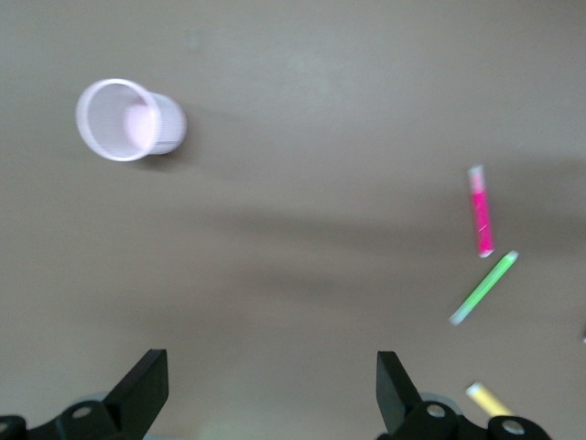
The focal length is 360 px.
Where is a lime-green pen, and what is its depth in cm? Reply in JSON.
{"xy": [483, 288], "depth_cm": 52.3}
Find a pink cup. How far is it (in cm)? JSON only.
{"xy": [127, 118], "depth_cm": 48.4}
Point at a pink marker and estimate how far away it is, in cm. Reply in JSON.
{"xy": [480, 220], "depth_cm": 50.7}
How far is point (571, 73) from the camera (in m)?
0.463
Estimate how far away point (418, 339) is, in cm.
55.8
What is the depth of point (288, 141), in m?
0.492
